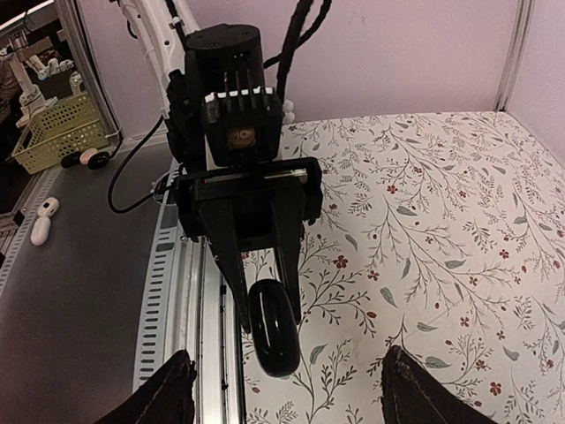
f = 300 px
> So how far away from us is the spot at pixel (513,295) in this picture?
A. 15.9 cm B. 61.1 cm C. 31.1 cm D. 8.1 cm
C. 31.1 cm
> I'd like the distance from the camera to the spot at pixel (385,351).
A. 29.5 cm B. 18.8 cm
A. 29.5 cm
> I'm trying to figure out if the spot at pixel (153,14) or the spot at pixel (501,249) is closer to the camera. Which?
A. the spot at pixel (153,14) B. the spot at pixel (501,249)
A. the spot at pixel (153,14)
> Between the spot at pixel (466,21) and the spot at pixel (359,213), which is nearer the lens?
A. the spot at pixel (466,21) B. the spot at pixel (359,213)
B. the spot at pixel (359,213)
